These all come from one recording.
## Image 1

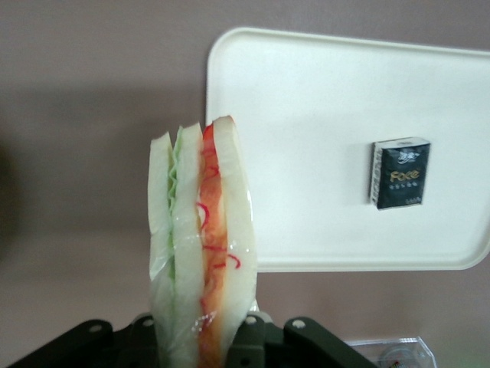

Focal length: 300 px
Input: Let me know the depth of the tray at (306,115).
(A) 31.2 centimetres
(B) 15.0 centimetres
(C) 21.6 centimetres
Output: A
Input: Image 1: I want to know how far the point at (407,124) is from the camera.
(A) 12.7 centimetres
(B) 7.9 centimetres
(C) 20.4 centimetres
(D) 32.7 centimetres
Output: D
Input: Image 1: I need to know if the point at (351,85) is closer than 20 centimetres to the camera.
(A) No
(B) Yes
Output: A
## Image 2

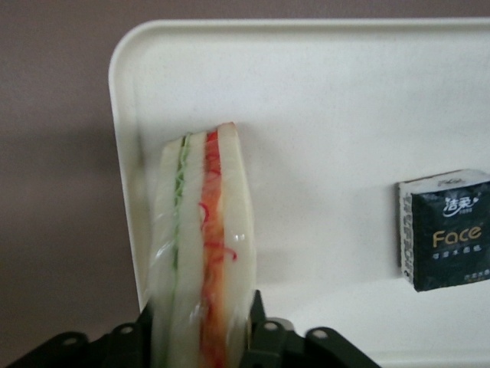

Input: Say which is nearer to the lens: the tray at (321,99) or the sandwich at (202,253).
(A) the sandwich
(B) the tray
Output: A
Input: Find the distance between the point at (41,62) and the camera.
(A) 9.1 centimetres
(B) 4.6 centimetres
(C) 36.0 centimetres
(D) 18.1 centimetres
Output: D
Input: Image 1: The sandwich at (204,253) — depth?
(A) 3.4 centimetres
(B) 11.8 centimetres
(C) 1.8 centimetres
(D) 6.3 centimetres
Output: B
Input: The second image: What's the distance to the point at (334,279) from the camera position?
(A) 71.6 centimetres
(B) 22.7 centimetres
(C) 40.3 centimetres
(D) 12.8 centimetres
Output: B
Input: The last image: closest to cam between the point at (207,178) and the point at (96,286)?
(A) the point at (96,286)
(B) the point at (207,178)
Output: B
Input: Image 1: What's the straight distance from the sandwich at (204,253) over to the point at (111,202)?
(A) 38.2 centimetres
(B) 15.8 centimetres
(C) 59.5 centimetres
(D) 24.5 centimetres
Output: D
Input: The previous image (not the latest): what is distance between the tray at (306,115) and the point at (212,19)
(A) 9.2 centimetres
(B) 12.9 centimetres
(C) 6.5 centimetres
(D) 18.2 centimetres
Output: B
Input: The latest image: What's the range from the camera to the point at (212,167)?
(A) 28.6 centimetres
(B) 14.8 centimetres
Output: B
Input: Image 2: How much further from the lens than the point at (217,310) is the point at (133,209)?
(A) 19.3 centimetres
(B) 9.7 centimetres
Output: B
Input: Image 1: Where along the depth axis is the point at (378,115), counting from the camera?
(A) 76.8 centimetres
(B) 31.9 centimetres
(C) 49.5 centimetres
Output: B
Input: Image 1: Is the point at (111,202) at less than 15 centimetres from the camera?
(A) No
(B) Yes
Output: A
